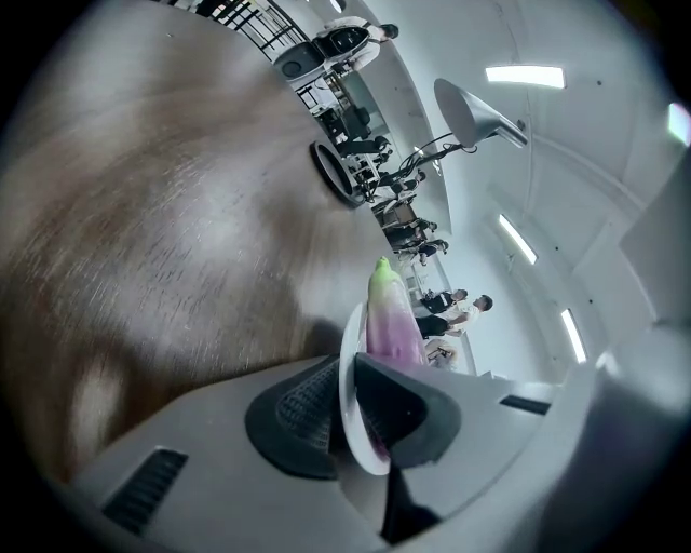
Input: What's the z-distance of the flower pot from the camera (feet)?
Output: No flower pot in view, so I can't say.
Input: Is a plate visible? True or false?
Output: True.
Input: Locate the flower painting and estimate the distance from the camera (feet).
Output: I can't see the flower painting here.
